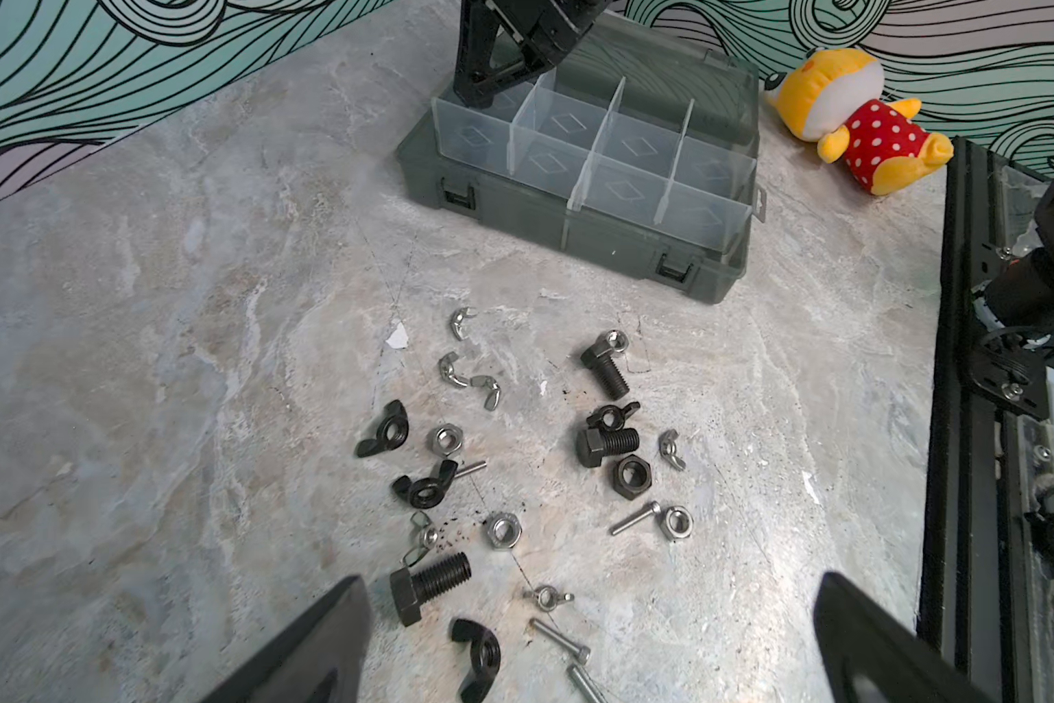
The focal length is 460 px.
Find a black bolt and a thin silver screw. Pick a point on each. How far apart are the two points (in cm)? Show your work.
Black bolt: pixel (417, 587), depth ~ 25.1 cm
Thin silver screw: pixel (651, 510), depth ~ 30.3 cm
Gap in the image plane ~ 13.4 cm
Depth gap = 30.3 - 25.1 = 5.2 cm
Distance = sqrt(gap in the image plane**2 + depth gap**2) = sqrt(13.4**2 + 5.2**2) = 14.4 cm
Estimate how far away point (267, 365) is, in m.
0.315
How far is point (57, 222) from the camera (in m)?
0.345
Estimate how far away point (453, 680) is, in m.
0.244
